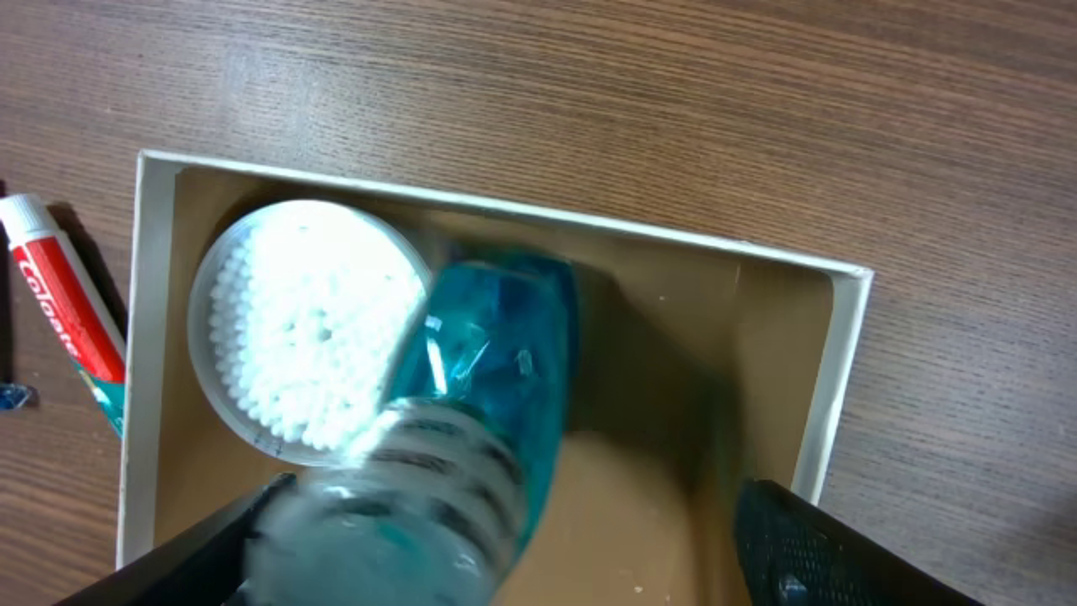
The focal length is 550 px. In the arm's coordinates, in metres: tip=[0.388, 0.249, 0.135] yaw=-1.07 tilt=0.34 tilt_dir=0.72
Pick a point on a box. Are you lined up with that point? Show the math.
Box: pixel (724, 318)
Where the gripper would land: (560, 348)
Offset right in the image ≈ 0.069 m
Offset up in the image ≈ 0.014 m
Image right, in the arm's axes = (cos(yaw), sin(yaw)) = (cos(-1.07), sin(-1.07)) = (0.480, -0.877)
Image up, in the arm's axes = (-sin(yaw), cos(yaw)) = (0.877, 0.480)
Move = offset right * image right + offset up * image up = 0.069 * (0.480, -0.877) + 0.014 * (0.877, 0.480) = (0.045, -0.054) m
Goal = tip + move = (0.388, 0.249) + (0.045, -0.054) = (0.433, 0.195) m
Length of the move = sqrt(0.045^2 + (-0.054)^2) = 0.070 m
Lined up (within 0.02 m)? 0.070 >= 0.02, so no
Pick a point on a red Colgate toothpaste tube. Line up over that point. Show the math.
Red Colgate toothpaste tube: pixel (46, 258)
Where the gripper would land: (560, 348)
Offset right in the image ≈ -0.226 m
Offset up in the image ≈ 0.039 m
Image right, in the arm's axes = (cos(yaw), sin(yaw)) = (cos(-1.07), sin(-1.07)) = (0.480, -0.877)
Image up, in the arm's axes = (-sin(yaw), cos(yaw)) = (0.877, 0.480)
Move = offset right * image right + offset up * image up = -0.226 * (0.480, -0.877) + 0.039 * (0.877, 0.480) = (-0.074, 0.217) m
Goal = tip + move = (0.388, 0.249) + (-0.074, 0.217) = (0.314, 0.466) m
Length of the move = sqrt((-0.074)^2 + 0.217^2) = 0.229 m
Lined up to begin with (within 0.02 m)? 0.229 >= 0.02, so no
